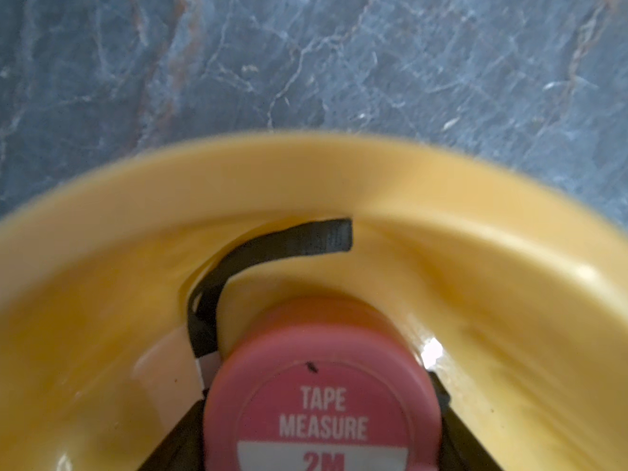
Question: Is pixel (618, 62) more distant from the camera than 21 cm? Return a boolean.
Answer: false

Question: Find the distance between the pink tape measure at (322, 438) and the camera.
Answer: I'd estimate 6.6 cm.

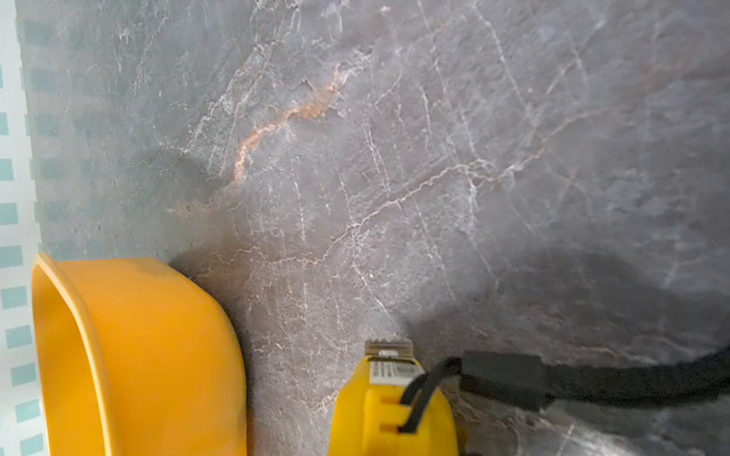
Question: Is pixel (662, 313) more distant from the camera than 14 cm? Return a boolean.
Answer: false

Question: Find the distance between pixel (386, 444) and the camera.
Answer: I'd estimate 8.0 cm.

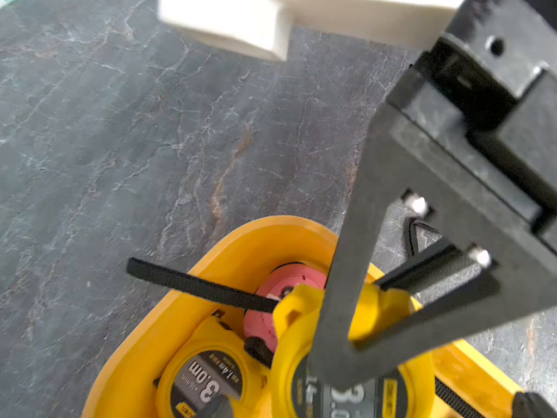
Question: Is pixel (16, 78) more distant from the camera than 100 cm? Return a boolean.
Answer: false

Question: Find the distance between pixel (331, 345) and the camera.
Answer: I'd estimate 11.0 cm.

